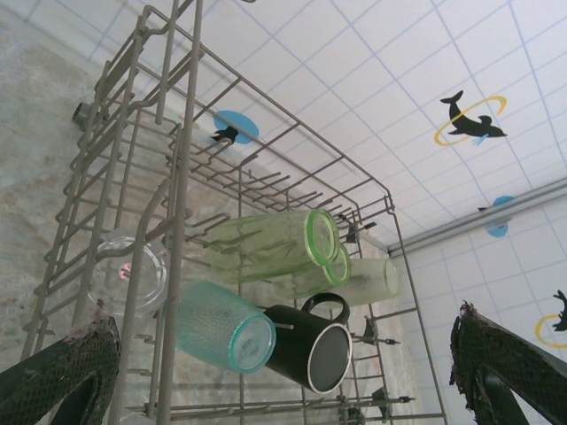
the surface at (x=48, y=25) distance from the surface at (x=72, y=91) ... 10.4cm
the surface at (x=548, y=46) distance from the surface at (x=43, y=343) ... 72.6cm
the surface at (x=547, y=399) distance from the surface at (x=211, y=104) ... 52.4cm
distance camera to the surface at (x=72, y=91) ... 42.2cm
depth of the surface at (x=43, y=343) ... 29.0cm
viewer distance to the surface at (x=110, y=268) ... 23.8cm
